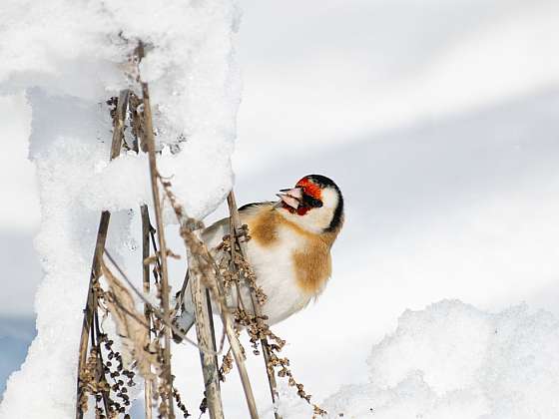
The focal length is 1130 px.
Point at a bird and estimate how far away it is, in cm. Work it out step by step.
Position in the image: (283, 248)
Opposite edges: (180, 340), (339, 191)
Size in pixels = √((339 - 180)² + (340 - 191)²) = 218 px
True size ≈ 10.3 cm
Depth = focal length · true size / size in pixels = 1130 · 10.3 / 218 = 53.4 cm
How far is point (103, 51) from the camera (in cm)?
37.9
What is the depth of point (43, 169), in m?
0.402
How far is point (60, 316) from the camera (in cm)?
40.1
